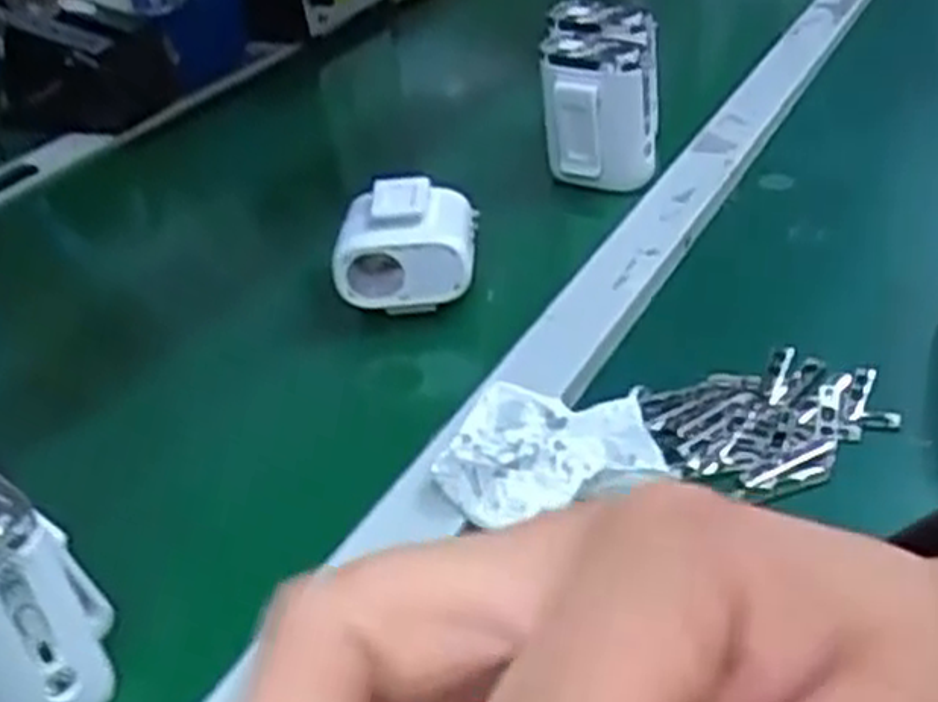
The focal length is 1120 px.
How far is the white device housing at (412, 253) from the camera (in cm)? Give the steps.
Endpoints: (333, 248), (475, 248)
True size ≈ 7.3 cm
Size in the image = 475 - 333 = 142 px
Depth = focal length × true size / size in the image = 1120 × 7.3 / 142 = 57.6 cm
